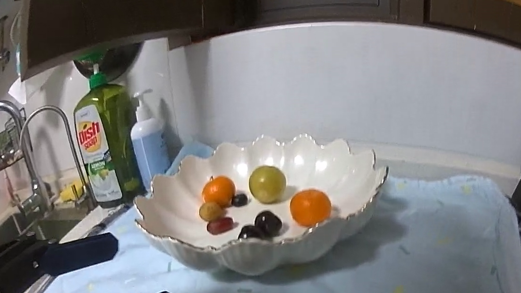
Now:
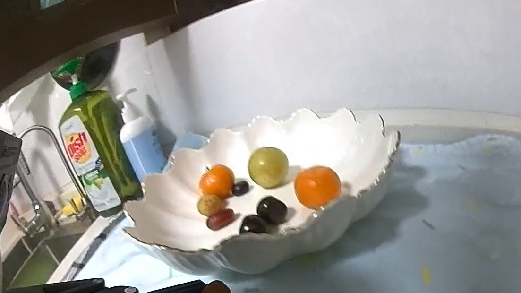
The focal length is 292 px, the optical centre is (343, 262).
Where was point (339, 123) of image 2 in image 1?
[335, 152]
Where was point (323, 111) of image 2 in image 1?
[322, 138]
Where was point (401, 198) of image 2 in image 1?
[383, 225]
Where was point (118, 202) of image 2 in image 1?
[120, 196]
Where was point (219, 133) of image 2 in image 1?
[225, 147]
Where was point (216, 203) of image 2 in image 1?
[216, 210]
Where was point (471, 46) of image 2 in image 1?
[463, 93]
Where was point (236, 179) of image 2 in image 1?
[237, 191]
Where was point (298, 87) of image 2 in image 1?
[302, 113]
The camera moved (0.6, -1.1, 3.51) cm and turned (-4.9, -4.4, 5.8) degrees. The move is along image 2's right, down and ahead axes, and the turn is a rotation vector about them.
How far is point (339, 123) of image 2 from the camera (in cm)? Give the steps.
Same point in image 1: (335, 152)
Lens distortion: too large to triangulate
Estimated depth ~ 33.5 cm
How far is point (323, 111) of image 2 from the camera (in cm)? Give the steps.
Same point in image 1: (322, 138)
Lens distortion: too large to triangulate
Estimated depth ~ 37.0 cm
